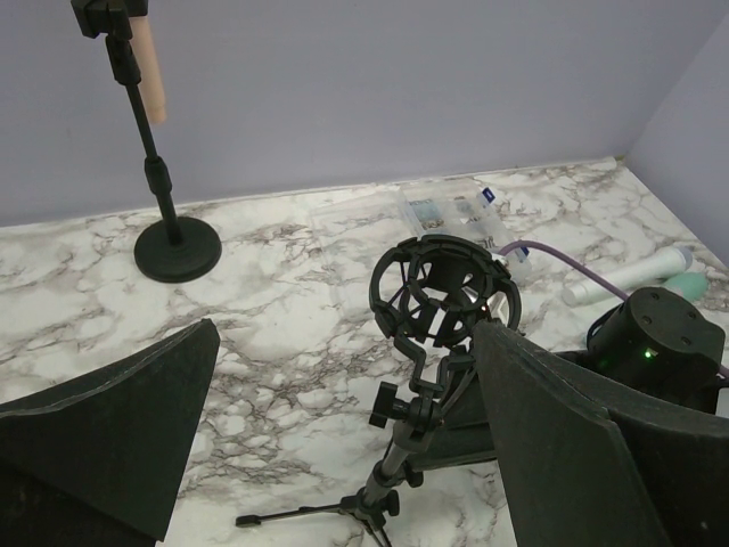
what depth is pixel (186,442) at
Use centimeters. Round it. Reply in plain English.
In this image, the depth of pixel (186,442) is roughly 12 centimeters.
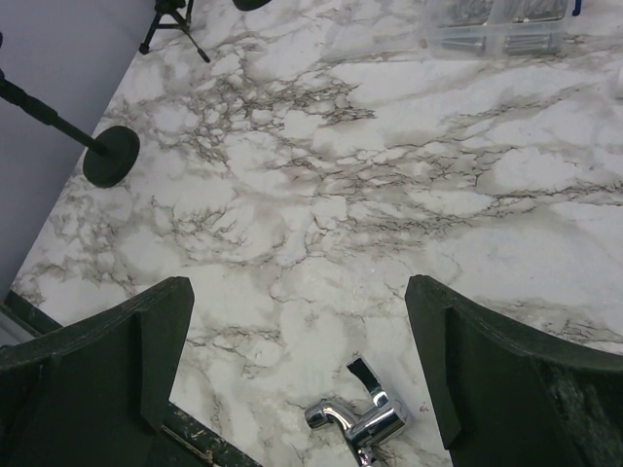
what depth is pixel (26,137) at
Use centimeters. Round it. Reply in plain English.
In this image, the depth of pixel (26,137) is roughly 65 centimeters.
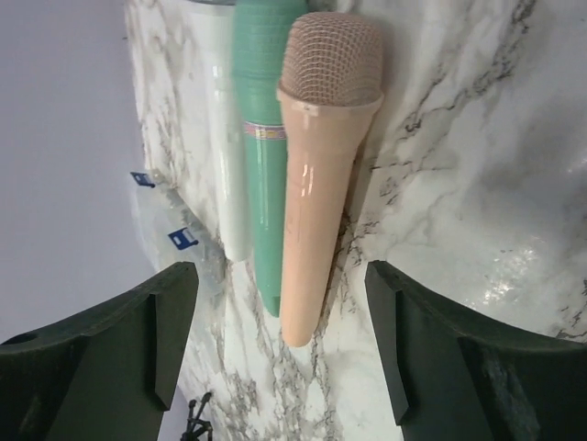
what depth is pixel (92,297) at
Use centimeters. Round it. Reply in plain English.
In this image, the depth of pixel (92,297) is roughly 66 centimeters.
